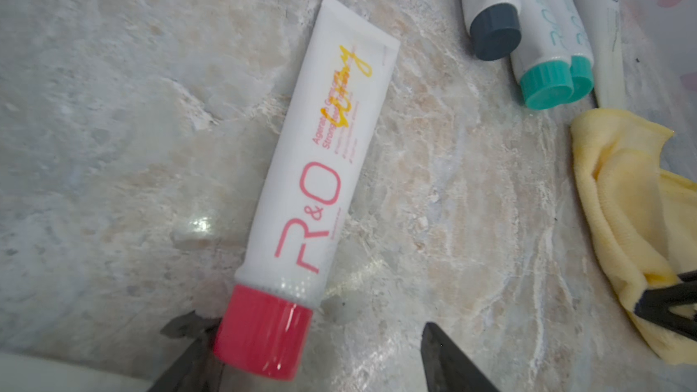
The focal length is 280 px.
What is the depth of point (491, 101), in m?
0.19
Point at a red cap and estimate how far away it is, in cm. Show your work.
Pixel: (263, 331)
Edges: (221, 320), (303, 347)
Span in pixels = √((303 - 221)² + (347 - 320)²) = 86 px
Real span ≈ 2.7 cm
Depth = focal length × real span / span in pixels = 280 × 2.7 / 86 = 8.8 cm
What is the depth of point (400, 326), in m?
0.13
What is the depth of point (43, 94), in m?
0.09
